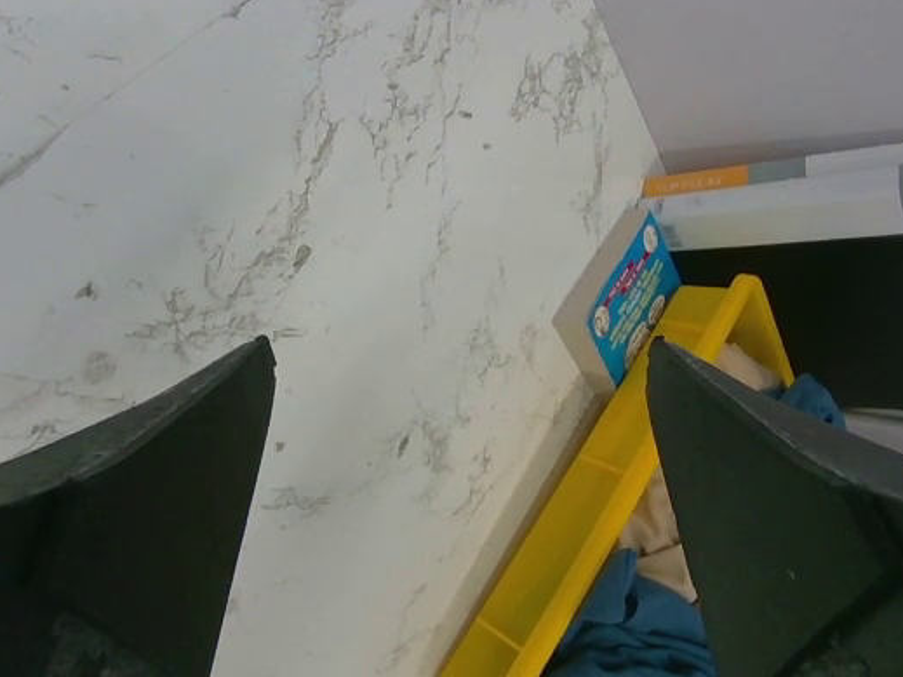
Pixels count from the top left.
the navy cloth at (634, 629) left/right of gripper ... right
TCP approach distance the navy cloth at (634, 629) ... 1.4 centimeters
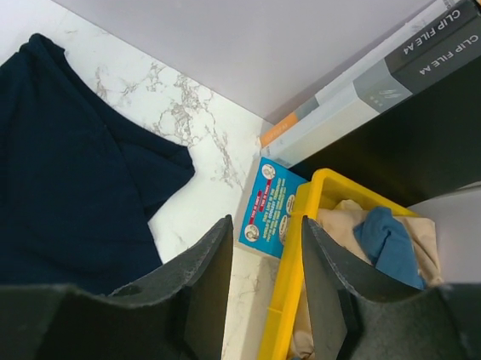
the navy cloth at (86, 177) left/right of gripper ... left
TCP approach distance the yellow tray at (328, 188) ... 20.0 centimeters
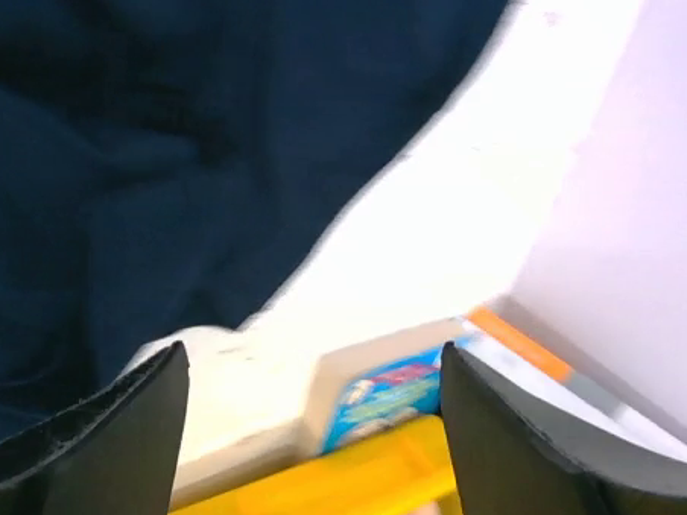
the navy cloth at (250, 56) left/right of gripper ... left
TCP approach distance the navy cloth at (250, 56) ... 12.9 centimeters
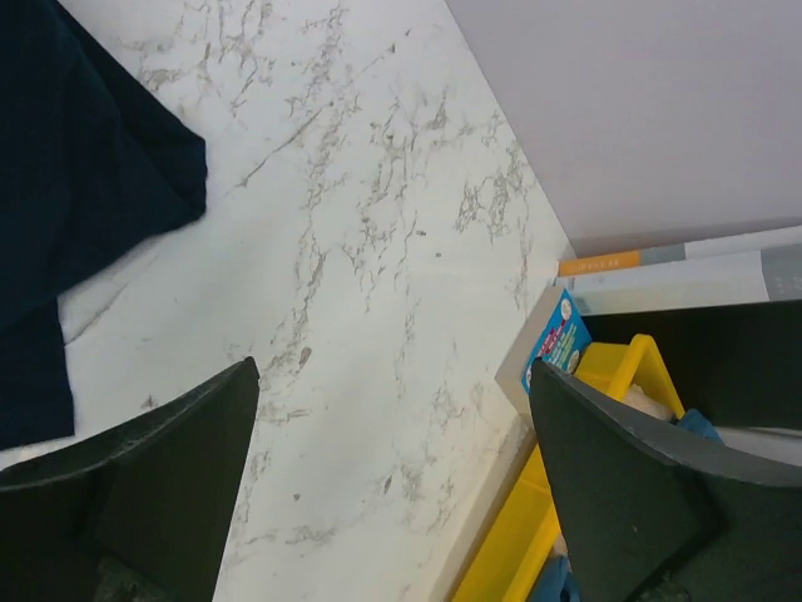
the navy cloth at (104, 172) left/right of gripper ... left
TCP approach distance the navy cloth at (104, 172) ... 12.8 centimeters
